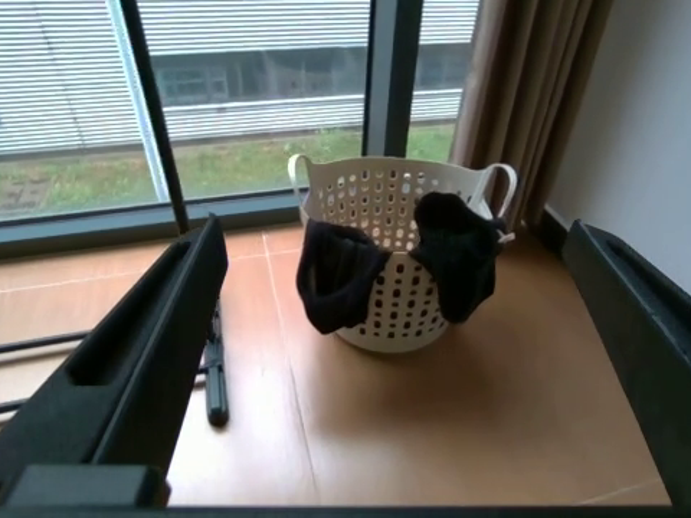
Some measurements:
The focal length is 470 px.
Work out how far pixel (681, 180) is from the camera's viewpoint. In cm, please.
About 98.9 cm.
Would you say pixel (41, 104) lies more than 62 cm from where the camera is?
Yep.
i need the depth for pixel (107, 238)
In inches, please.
About 49.5 in.
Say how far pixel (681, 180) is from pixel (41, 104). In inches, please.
About 58.9 in.
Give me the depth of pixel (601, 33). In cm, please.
About 107.5 cm.
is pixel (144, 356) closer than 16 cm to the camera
Yep.
